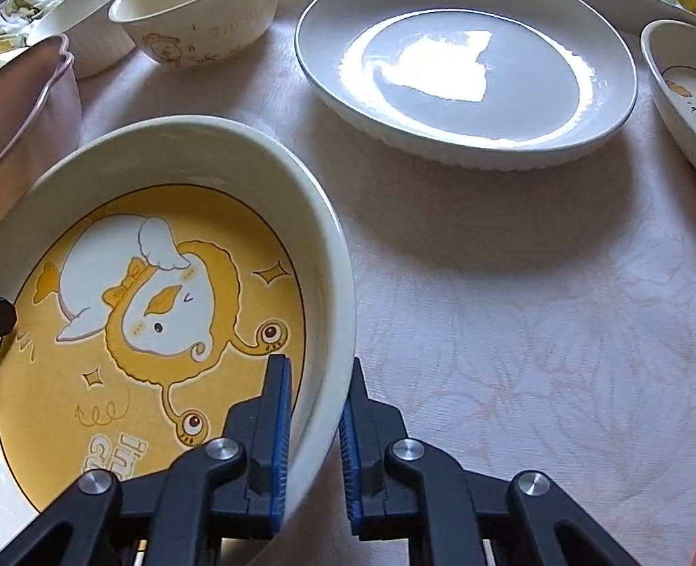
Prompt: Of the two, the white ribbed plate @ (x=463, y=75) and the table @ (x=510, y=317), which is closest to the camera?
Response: the table

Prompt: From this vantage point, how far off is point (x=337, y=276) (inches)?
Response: 4.3 in

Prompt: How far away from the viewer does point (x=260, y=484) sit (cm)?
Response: 7.2 cm

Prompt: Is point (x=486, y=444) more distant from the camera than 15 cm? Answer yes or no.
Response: no

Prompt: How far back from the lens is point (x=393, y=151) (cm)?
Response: 17.7 cm

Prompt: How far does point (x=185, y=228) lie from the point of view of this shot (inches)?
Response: 6.2 in

